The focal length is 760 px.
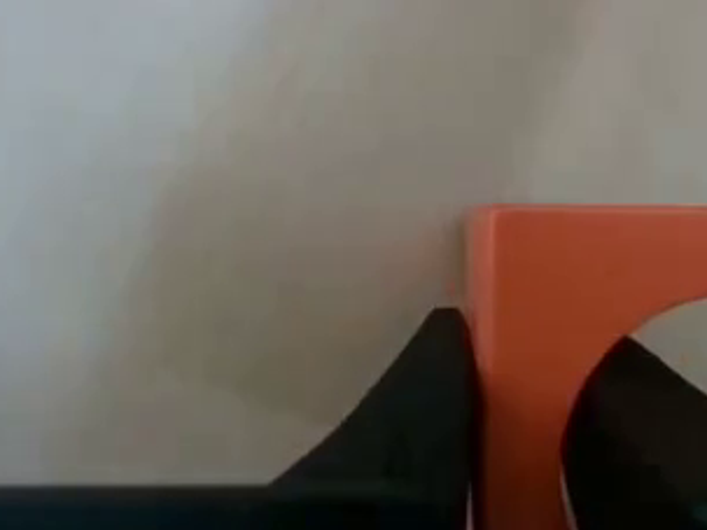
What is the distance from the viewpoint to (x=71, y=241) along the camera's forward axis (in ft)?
0.321

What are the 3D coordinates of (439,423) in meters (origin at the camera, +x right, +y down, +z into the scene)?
(0.008, 0.015, 0.072)

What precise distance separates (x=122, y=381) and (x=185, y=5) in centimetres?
4.9

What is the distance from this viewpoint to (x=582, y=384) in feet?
0.266

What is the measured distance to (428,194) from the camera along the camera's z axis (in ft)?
0.354

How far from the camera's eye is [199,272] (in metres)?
0.101

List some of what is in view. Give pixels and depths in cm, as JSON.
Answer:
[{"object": "orange arch block", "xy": [591, 297], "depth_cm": 7.9}]

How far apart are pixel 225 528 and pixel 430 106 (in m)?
0.081

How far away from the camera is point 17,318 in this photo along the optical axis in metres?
0.097

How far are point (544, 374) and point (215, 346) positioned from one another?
0.044m

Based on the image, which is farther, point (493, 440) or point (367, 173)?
point (367, 173)

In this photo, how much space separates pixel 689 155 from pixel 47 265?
0.096 meters

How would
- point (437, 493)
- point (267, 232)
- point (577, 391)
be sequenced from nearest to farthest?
point (437, 493), point (577, 391), point (267, 232)

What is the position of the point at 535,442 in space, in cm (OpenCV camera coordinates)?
(2.0, 1.9, 8.1)

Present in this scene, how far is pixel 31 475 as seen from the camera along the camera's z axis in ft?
0.321

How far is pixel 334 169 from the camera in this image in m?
0.105

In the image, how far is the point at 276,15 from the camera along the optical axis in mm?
102

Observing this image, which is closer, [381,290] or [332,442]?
[332,442]
